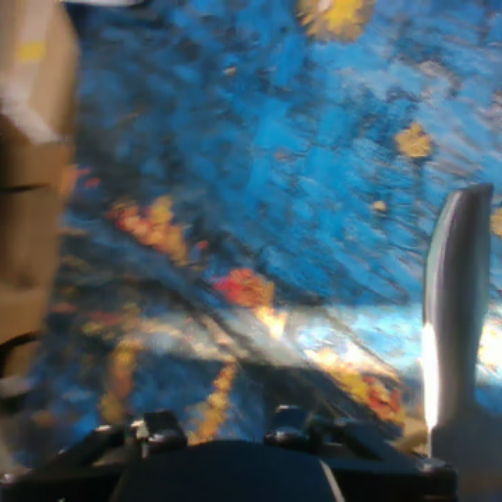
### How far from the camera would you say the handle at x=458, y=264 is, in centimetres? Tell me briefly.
Roughly 30.8 centimeters from the viewpoint.

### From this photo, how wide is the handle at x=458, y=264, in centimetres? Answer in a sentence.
It measures about 3.2 centimeters.

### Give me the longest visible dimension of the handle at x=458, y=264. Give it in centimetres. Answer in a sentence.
It's 11.4 centimeters long.

